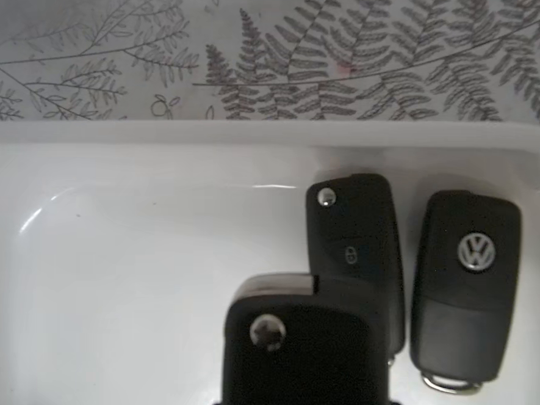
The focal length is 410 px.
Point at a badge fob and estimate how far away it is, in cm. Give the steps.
Location: (466, 283)
Endpoints: (452, 380), (478, 195)
Span in pixels = sqrt((478 - 452)^2 + (380 - 195)^2) = 187 px
True span ≈ 6.2 cm
Depth = focal length * true span / span in pixels = 410 * 6.2 / 187 = 13.6 cm
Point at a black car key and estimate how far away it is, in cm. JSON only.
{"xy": [298, 382], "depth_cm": 7.8}
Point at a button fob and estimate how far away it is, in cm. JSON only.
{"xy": [354, 244], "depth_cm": 15.0}
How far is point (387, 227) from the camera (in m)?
0.15
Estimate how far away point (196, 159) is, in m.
0.17
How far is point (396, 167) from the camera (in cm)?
16.4
